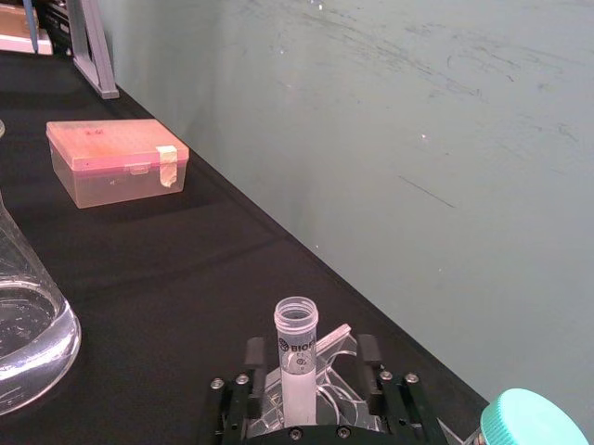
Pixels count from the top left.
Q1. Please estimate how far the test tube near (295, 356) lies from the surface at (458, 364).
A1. Approx. 66.8 cm.

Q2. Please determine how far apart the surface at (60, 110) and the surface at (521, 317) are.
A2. Approx. 76.4 cm.

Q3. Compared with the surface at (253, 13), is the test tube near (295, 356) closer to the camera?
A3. Yes.

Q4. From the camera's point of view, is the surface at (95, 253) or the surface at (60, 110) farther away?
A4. The surface at (60, 110).

